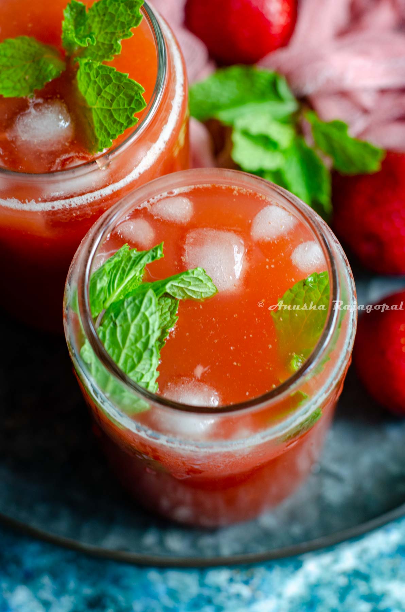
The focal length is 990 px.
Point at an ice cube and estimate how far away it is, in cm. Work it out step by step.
Pixel: (187, 419)
Edge pixels: (172, 434), (204, 384)
Span in the image = sqrt((204 - 172)**2 + (434 - 384)**2) = 59 px
Physical span ~ 1.5 cm
Depth = focal length * physical span / span in the image = 990 * 1.5 / 59 = 25.2 cm
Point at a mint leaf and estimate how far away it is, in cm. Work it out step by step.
Pixel: (136, 319)
Edge pixels: (113, 398), (159, 244)
Span in the image = sqrt((159 - 113)**2 + (398 - 244)**2) = 161 px
Physical span ~ 4.2 cm
Depth = focal length * physical span / span in the image = 990 * 4.2 / 161 = 25.8 cm
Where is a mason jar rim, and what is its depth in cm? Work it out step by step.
Pixel: (194, 183)
Edge pixels: (94, 223), (328, 344)
Span in the image = sqrt((328 - 94)**2 + (344 - 223)**2) = 263 px
Physical span ~ 7.0 cm
Depth = focal length * physical span / span in the image = 990 * 7.0 / 263 = 26.3 cm
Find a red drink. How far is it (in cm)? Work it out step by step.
Pixel: (219, 349)
Edge pixels: (214, 525), (226, 172)
Span in the image = sqrt((226 - 214)**2 + (525 - 172)**2) = 353 px
Physical span ~ 9.6 cm
Depth = focal length * physical span / span in the image = 990 * 9.6 / 353 = 26.9 cm
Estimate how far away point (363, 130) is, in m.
0.365
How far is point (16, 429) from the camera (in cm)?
34.5
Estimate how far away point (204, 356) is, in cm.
26.4
